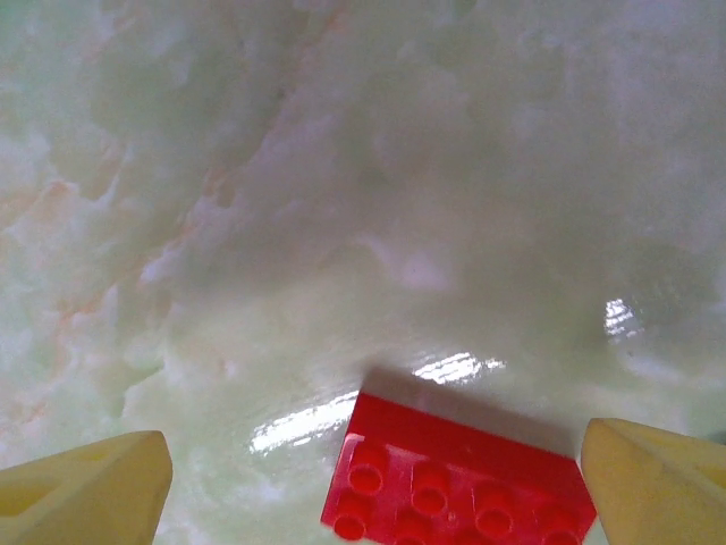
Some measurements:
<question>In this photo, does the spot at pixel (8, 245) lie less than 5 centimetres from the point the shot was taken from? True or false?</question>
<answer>false</answer>
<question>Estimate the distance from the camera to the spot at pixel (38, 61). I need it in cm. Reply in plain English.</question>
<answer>The z-distance from the camera to the spot at pixel (38, 61) is 11.6 centimetres.</answer>
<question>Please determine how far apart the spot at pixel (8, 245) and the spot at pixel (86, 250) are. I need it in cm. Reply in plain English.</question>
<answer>The distance separating the spot at pixel (8, 245) and the spot at pixel (86, 250) is roughly 2.7 centimetres.</answer>
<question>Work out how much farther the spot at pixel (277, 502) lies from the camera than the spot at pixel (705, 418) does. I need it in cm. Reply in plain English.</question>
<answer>Relative to the spot at pixel (705, 418), the spot at pixel (277, 502) is further back by 3.0 centimetres.</answer>
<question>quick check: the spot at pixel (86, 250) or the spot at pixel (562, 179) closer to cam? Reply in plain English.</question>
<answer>Between the spot at pixel (86, 250) and the spot at pixel (562, 179), the one that comes first in depth is the spot at pixel (562, 179).</answer>
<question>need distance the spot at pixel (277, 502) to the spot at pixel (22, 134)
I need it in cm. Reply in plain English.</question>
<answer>The distance separating the spot at pixel (277, 502) and the spot at pixel (22, 134) is roughly 13.4 centimetres.</answer>
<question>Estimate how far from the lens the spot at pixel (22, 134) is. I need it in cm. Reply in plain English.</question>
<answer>The spot at pixel (22, 134) sits 12.2 centimetres from the camera.</answer>
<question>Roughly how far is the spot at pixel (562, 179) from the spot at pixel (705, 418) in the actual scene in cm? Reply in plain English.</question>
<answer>The segment joining the spot at pixel (562, 179) and the spot at pixel (705, 418) has a length of 7.3 centimetres.</answer>
